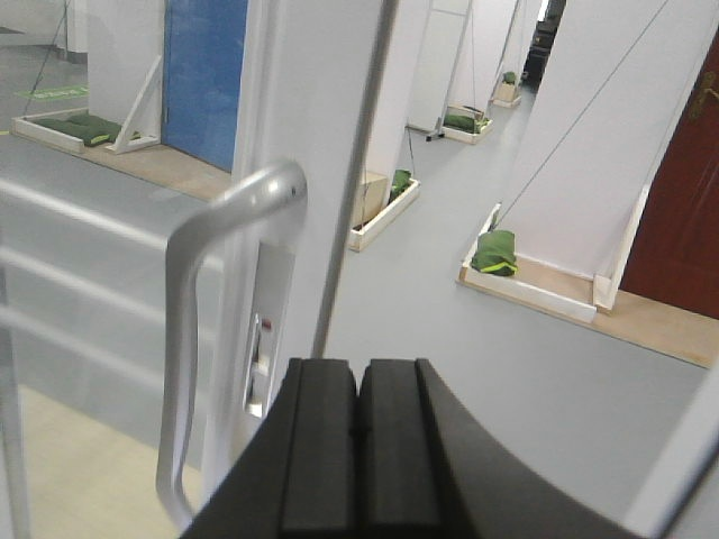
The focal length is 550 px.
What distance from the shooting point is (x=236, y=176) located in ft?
1.304

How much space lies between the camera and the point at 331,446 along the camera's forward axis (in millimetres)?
88

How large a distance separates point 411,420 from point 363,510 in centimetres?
2.4

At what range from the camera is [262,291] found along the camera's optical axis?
0.417m

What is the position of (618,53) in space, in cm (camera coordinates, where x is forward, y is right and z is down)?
(239.1, 111.3, -83.6)

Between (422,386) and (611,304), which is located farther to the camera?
(611,304)

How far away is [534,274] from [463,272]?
1.399 ft

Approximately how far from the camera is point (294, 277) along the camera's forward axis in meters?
0.401

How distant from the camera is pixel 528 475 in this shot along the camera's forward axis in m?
0.080

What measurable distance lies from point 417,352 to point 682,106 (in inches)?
61.97

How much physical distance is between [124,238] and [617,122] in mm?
2513

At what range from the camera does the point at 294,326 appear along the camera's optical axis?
0.416 metres

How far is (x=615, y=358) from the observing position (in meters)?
2.145

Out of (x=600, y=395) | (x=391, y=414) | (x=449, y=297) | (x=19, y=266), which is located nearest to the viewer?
(x=391, y=414)

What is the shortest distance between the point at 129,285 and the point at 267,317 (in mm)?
114

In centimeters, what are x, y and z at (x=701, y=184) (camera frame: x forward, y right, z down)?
(244.4, 150.1, -28.1)

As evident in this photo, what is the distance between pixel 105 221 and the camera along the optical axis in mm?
430

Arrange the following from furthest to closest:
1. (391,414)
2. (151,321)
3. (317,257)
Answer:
1. (151,321)
2. (317,257)
3. (391,414)

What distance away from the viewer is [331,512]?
7.4 centimetres

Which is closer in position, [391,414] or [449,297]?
[391,414]

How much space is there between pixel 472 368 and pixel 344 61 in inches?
67.14

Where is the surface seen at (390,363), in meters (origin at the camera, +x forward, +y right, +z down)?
(0.118, 0.007, 0.024)

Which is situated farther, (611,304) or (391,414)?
(611,304)
